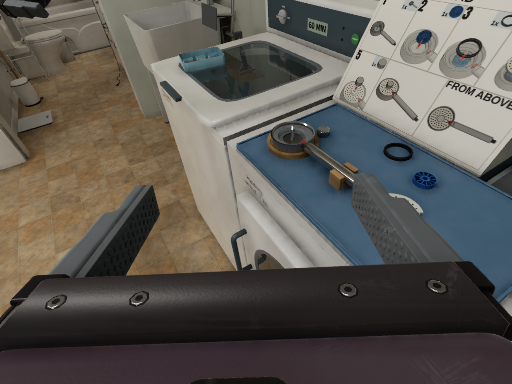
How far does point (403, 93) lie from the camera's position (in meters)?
0.67

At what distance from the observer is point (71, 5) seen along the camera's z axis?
172.61 inches

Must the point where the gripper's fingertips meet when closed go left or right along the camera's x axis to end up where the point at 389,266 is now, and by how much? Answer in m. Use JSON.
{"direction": "right", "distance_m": 0.036}

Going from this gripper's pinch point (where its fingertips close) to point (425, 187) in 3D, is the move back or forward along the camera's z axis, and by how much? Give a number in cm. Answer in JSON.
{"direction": "forward", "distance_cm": 37.5}

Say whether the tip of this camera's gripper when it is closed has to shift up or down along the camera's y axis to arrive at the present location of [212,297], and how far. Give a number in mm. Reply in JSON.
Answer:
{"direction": "down", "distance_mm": 24}

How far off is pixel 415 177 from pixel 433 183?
0.03 metres

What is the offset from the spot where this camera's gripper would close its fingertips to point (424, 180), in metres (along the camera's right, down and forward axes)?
(0.320, -0.023, 0.381)

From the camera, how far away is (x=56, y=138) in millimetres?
2548

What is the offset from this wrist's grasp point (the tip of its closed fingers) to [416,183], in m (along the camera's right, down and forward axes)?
(0.306, -0.018, 0.382)

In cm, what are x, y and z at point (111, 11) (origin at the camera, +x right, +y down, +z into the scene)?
(-104.4, -130.4, 208.2)

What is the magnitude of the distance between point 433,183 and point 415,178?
32 mm

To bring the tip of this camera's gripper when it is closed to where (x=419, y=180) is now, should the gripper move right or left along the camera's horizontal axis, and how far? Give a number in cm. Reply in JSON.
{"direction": "right", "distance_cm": 31.1}

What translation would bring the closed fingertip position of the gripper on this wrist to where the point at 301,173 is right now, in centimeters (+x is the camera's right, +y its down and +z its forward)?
(9.6, -4.0, 43.7)

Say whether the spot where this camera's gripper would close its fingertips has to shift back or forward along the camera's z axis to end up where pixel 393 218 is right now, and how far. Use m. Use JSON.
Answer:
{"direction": "back", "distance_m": 0.047}

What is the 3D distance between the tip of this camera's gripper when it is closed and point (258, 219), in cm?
49.9

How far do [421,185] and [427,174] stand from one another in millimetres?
39

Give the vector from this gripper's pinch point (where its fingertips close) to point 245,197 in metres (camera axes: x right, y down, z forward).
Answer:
(-0.025, 0.012, 0.551)

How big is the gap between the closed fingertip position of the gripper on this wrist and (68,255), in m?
0.09

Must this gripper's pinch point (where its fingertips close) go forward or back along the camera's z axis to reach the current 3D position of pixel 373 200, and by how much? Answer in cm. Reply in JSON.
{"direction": "back", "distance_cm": 3.3}

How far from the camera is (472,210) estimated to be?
49.8 centimetres
